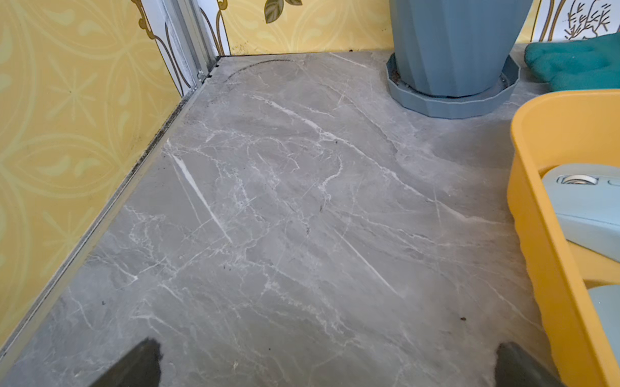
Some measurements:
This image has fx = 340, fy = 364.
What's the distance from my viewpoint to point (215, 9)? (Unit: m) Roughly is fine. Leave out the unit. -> 0.47
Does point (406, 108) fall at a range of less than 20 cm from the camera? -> No.
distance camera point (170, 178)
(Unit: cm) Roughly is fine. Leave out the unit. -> 32
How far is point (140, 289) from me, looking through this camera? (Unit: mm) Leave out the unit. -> 246
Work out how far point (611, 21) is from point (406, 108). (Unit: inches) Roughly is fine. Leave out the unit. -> 12
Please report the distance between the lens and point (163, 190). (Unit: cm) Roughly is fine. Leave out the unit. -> 31
